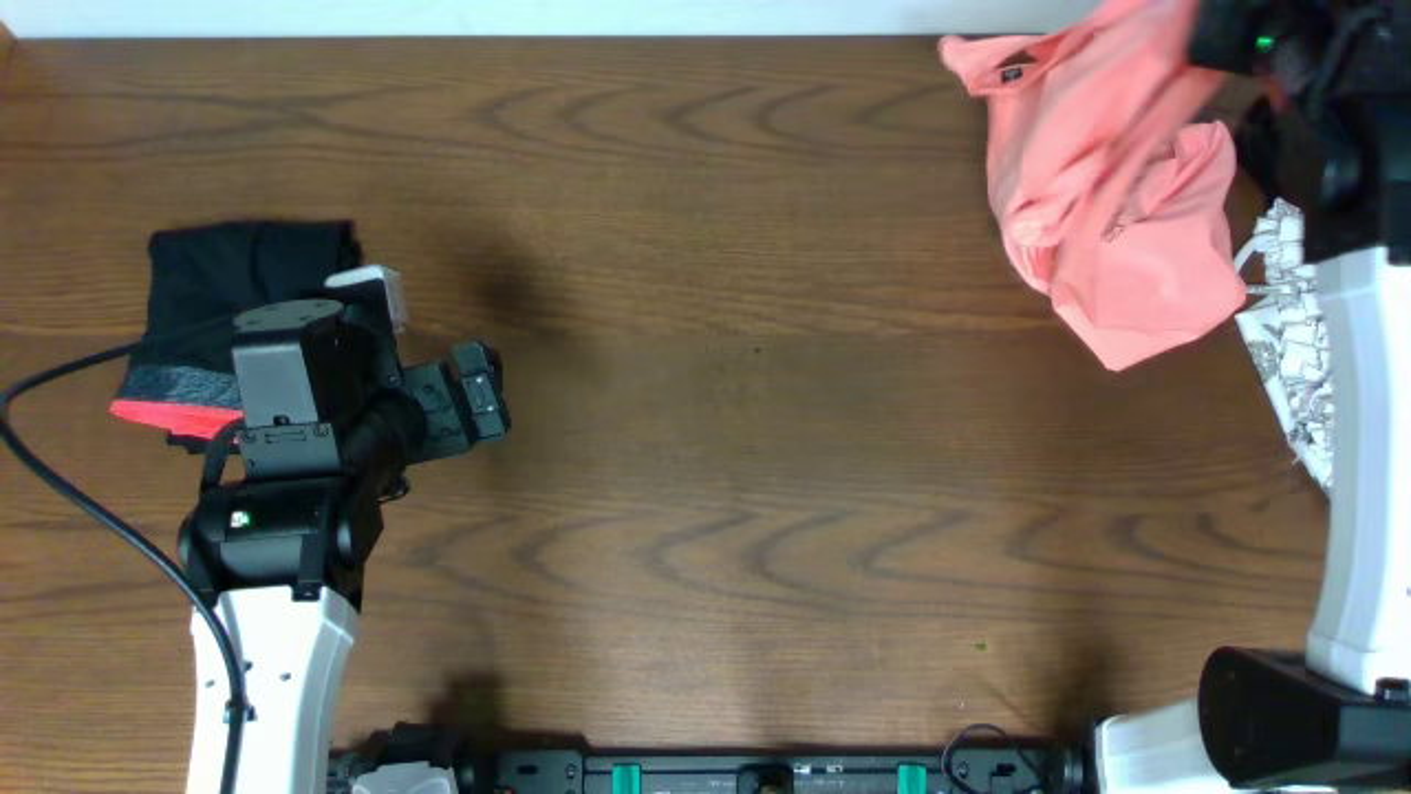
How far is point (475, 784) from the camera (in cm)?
70.4
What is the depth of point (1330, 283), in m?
0.43
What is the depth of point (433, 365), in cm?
64.2
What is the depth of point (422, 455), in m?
0.67
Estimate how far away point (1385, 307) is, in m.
0.40
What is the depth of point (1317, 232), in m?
0.44
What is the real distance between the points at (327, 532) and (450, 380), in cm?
18.1
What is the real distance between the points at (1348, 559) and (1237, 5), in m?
0.30
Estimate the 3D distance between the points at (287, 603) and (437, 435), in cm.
20.3
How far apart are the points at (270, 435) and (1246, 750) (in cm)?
50.3
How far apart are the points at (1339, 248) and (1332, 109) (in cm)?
6.5
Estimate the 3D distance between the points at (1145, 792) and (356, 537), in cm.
49.5
